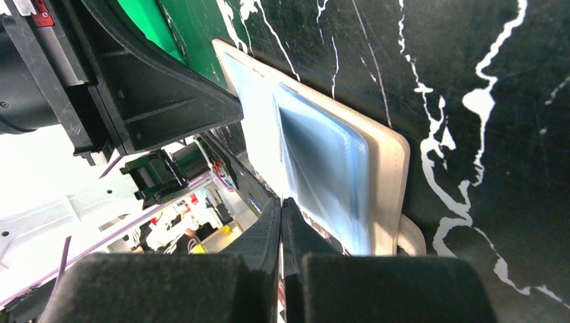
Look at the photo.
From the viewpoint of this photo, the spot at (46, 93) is 15.2 cm away.
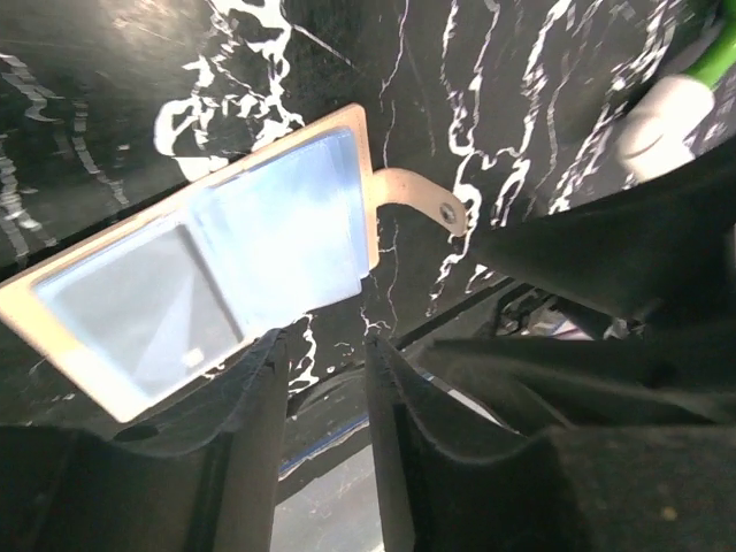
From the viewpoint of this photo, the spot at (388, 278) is 30.9 cm away.
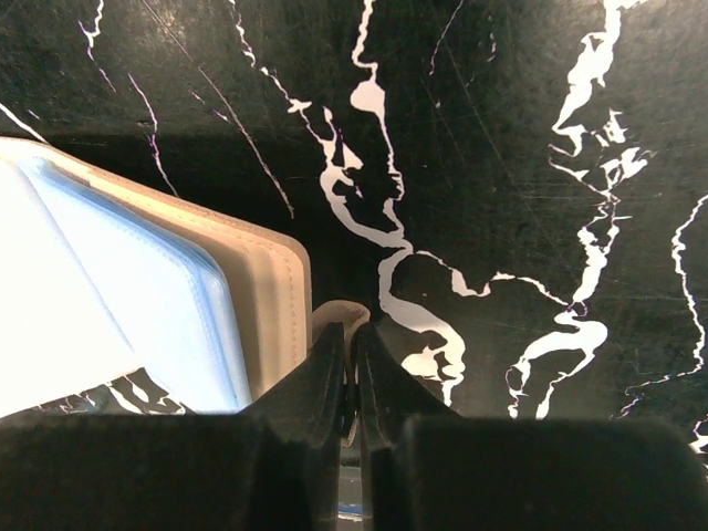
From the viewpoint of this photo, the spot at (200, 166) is 11.7 cm away.
